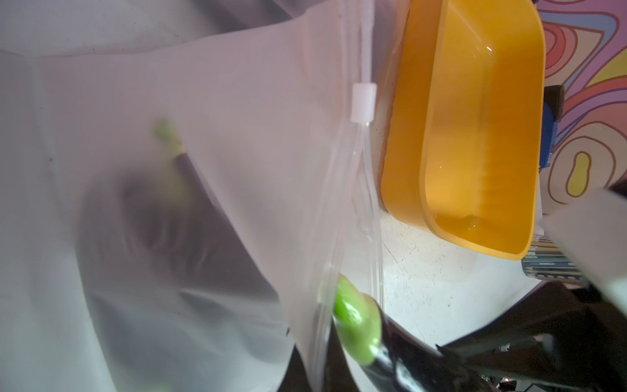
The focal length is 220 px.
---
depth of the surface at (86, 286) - 13.3 centimetres
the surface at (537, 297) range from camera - 13.1 centimetres
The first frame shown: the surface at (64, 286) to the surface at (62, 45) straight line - 13.6 centimetres
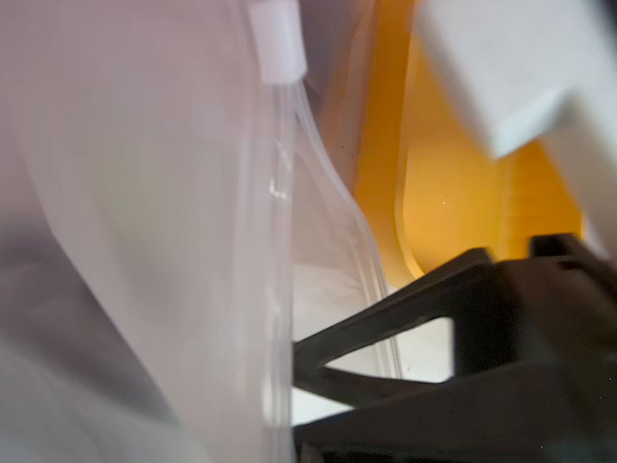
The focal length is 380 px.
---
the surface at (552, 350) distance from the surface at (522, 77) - 5.5 centimetres
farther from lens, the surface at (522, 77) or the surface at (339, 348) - The surface at (339, 348)
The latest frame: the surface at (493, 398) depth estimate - 8.1 centimetres
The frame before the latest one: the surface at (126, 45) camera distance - 14.6 centimetres
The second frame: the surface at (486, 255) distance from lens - 12.3 centimetres
